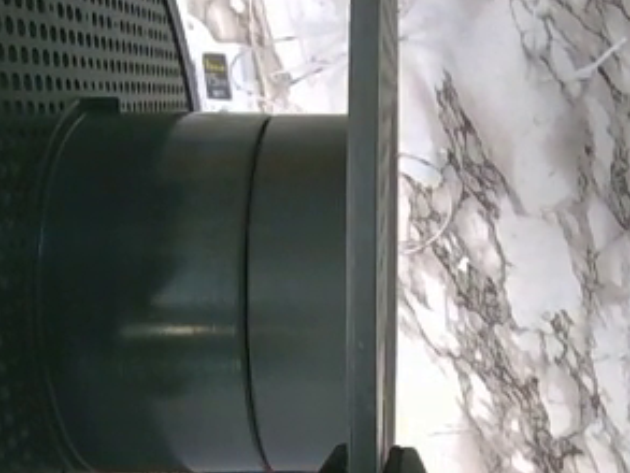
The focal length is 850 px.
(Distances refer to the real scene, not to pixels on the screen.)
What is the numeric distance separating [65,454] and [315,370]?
0.050 meters

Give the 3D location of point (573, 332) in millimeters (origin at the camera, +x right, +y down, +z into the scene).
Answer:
(122, 45, 388)

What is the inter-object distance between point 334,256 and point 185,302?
0.028m

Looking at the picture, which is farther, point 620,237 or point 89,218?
point 620,237

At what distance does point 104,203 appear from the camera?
0.158 metres

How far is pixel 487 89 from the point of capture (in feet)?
1.268

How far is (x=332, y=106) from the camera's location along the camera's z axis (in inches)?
17.90

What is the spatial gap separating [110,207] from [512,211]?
26.9 cm

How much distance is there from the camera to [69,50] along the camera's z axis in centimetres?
17.4

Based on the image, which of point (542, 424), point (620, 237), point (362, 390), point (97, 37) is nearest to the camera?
point (362, 390)

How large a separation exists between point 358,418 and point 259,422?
0.056 metres

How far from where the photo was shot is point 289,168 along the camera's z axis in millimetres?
157

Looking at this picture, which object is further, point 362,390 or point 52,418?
point 52,418

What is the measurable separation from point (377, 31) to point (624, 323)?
300 millimetres

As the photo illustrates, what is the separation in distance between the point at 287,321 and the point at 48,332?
0.042 metres

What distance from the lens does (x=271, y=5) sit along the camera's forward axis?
18.22 inches

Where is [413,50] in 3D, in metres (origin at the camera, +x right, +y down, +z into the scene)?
(0.047, -0.086, 0.409)

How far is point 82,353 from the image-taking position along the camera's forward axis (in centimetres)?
15.4

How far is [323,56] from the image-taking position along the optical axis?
44.8 cm

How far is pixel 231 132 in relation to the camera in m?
0.167

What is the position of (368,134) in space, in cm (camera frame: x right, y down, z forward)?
(0.7, -1.2, 10.3)

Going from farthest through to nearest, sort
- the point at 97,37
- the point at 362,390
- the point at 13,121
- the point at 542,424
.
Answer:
the point at 542,424 > the point at 97,37 > the point at 13,121 > the point at 362,390

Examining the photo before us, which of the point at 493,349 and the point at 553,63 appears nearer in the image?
the point at 553,63
